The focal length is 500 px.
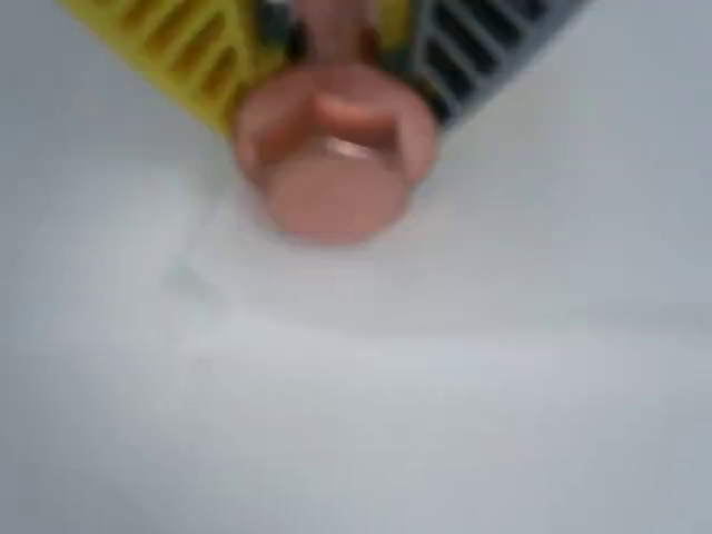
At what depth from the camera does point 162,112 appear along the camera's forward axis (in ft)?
0.373

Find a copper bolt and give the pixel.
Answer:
(335, 150)
